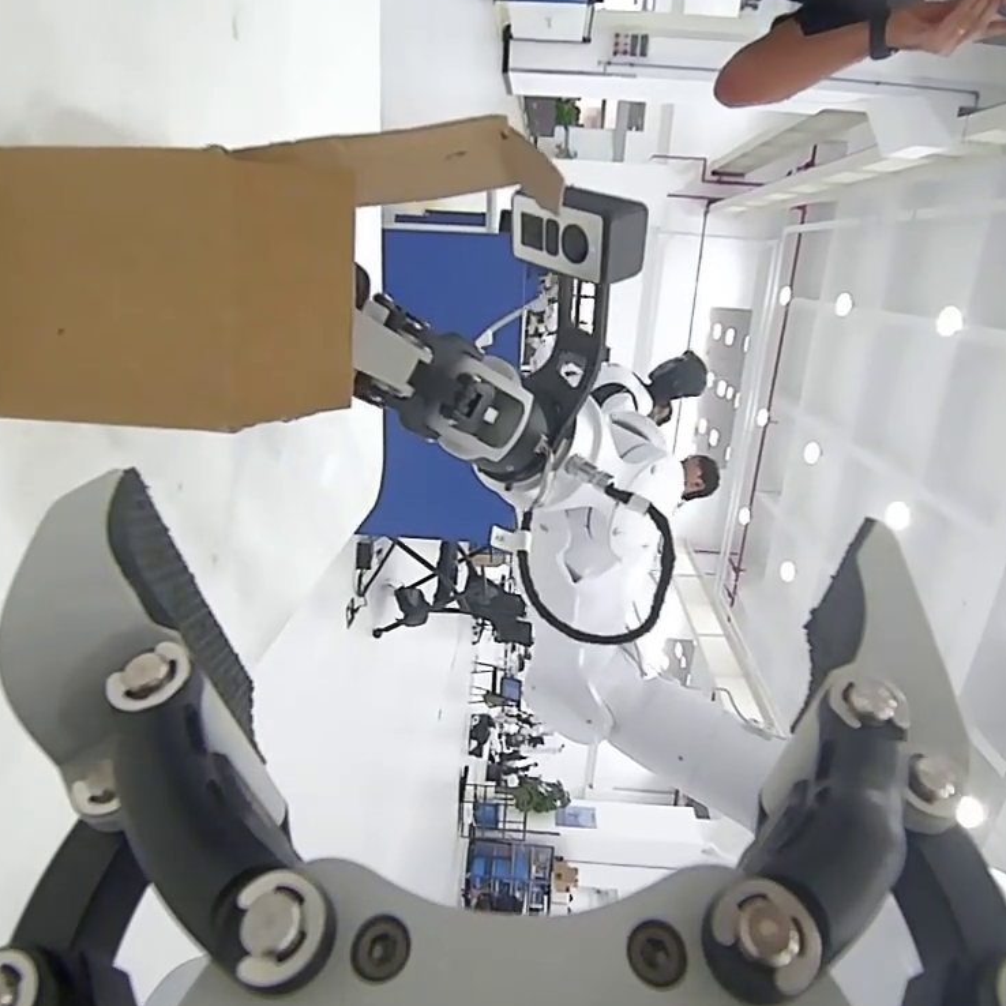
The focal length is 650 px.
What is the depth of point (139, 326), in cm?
19.7
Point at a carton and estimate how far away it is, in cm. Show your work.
Pixel: (145, 286)
Edge pixels: (263, 146), (279, 419)
Apparent size = √((279 - 263)² + (419 - 146)²) = 273 px
True size ≈ 8.4 cm
Distance from the camera = focal length × true size / apparent size = 650 × 8.4 / 273 = 20.0 cm
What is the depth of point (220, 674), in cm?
8.7
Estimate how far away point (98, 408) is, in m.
0.201
